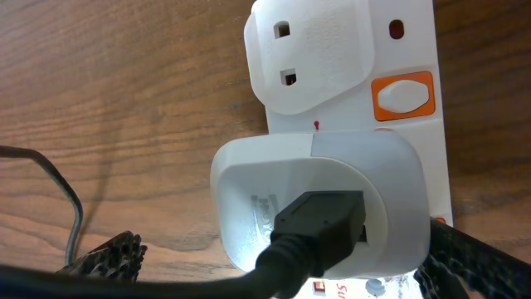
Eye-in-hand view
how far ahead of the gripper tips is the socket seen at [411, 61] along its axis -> The socket seen at [411, 61] is 26 millimeters ahead.
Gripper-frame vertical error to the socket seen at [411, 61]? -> Go 60 millimeters up.
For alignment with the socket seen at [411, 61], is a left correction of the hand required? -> nope
